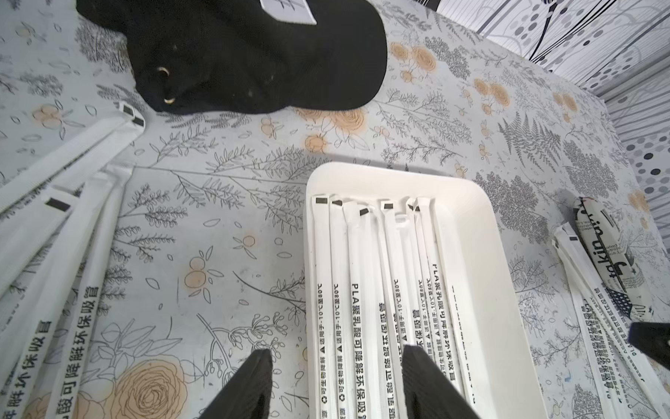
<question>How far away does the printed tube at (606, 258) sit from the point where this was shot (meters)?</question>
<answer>0.325 m</answer>
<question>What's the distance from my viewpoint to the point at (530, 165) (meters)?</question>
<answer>0.368 m</answer>
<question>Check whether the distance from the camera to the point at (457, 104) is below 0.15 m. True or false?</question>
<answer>false</answer>
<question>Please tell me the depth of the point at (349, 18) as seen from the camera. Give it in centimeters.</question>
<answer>26.7 cm</answer>
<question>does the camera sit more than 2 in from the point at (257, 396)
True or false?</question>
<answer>true</answer>
